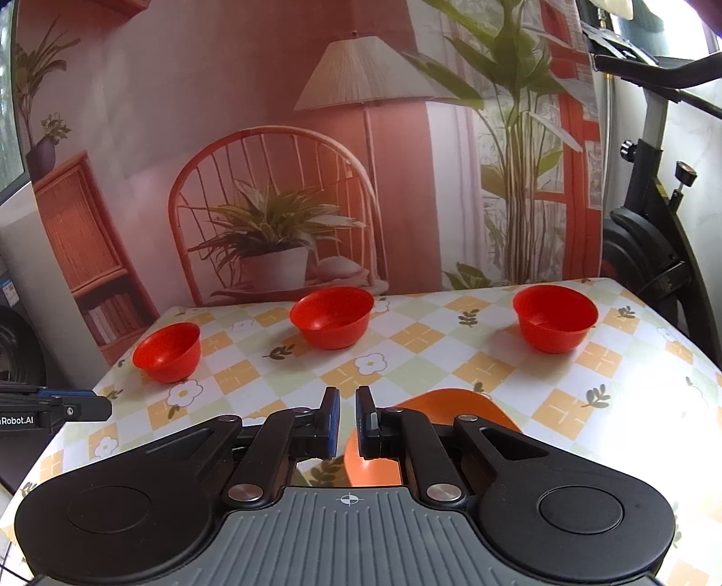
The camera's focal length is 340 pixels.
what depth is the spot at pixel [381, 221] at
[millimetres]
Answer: It's 633 mm away.
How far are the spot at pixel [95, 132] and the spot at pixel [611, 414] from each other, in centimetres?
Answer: roughly 94.5 cm
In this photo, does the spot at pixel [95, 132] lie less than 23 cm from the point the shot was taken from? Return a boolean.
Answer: false
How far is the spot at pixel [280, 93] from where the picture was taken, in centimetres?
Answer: Around 48.3 cm.
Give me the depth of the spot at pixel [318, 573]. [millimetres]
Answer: That's 38 mm.
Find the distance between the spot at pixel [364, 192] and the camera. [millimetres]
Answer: It's 597 mm away.
